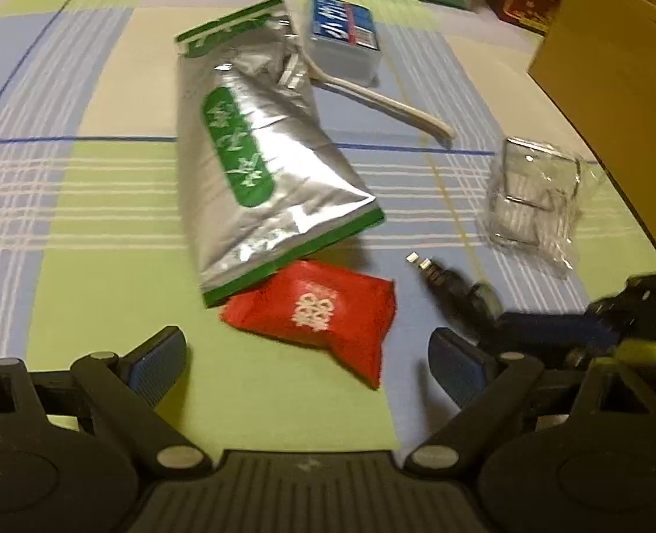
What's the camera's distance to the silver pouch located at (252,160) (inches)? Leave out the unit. 7.1
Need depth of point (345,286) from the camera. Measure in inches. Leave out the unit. 6.6
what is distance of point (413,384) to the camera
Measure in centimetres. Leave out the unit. 17.5
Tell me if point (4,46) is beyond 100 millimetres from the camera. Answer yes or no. yes
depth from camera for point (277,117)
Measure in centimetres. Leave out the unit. 18.7
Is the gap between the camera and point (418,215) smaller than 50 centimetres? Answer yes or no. yes
